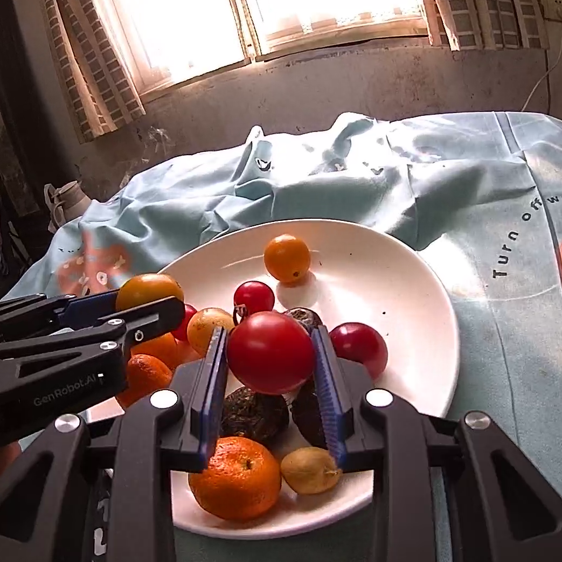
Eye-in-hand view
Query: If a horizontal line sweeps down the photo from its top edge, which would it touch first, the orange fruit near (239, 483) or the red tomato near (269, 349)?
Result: the red tomato
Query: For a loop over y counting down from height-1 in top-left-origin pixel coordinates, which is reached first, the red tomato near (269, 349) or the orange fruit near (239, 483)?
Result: the orange fruit
